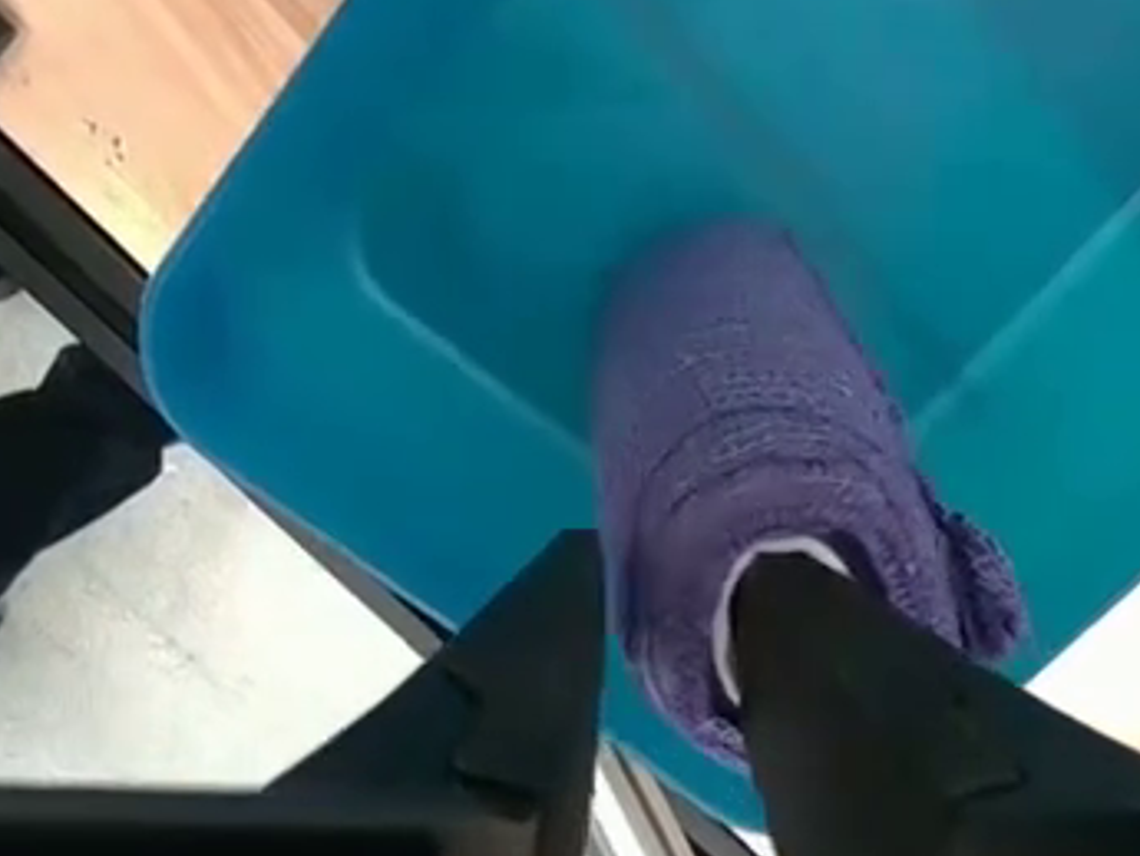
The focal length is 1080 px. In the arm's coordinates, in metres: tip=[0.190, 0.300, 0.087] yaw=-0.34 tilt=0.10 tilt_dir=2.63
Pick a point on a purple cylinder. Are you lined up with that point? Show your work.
Purple cylinder: pixel (748, 434)
Going straight down, the gripper lands at: (669, 574)
Gap right in the image ≈ 0.008 m
Gap up in the image ≈ 0.011 m
Image right, in the arm's axes = (cos(yaw), sin(yaw)) = (cos(-0.34), sin(-0.34)) = (0.943, -0.333)
Image up, in the arm's axes = (-sin(yaw), cos(yaw)) = (0.333, 0.943)
Move = gap right * image right + gap up * image up = 0.008 * (0.943, -0.333) + 0.011 * (0.333, 0.943) = (0.011, 0.008) m
Target = tip + move = (0.190, 0.300) + (0.011, 0.008) = (0.201, 0.308) m
Distance to move = sqrt(0.011^2 + 0.008^2) = 0.014 m
Lined up (within 0.02 m)? 0.014 < 0.02, so yes
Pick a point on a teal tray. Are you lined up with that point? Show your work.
Teal tray: pixel (1095, 87)
Going straight down, the gripper lands at: (669, 574)
Gap right in the image ≈ 0.070 m
Gap up in the image ≈ 0.041 m
Image right, in the arm's axes = (cos(yaw), sin(yaw)) = (cos(-0.34), sin(-0.34)) = (0.943, -0.333)
Image up, in the arm's axes = (-sin(yaw), cos(yaw)) = (0.333, 0.943)
Move = gap right * image right + gap up * image up = 0.070 * (0.943, -0.333) + 0.041 * (0.333, 0.943) = (0.080, 0.015) m
Target = tip + move = (0.190, 0.300) + (0.080, 0.015) = (0.270, 0.315) m
Distance to move = sqrt(0.080^2 + 0.015^2) = 0.081 m
Lined up (within 0.02 m)? 0.081 >= 0.02, so no
